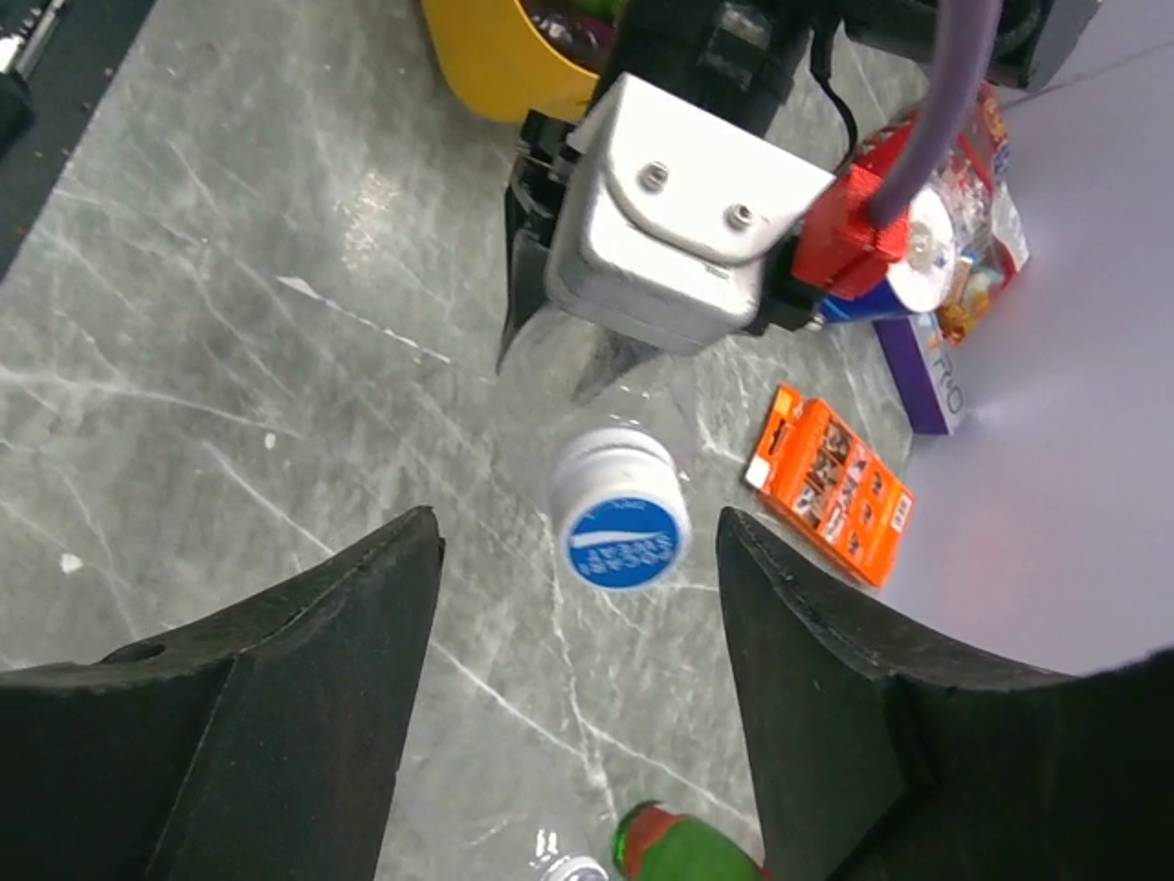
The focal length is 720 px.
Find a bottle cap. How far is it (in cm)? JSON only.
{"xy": [617, 503], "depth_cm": 15.2}
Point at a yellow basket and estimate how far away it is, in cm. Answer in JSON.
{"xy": [499, 65], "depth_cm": 39.2}
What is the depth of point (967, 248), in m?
0.705
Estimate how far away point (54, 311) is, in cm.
33.9
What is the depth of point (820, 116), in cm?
65.6
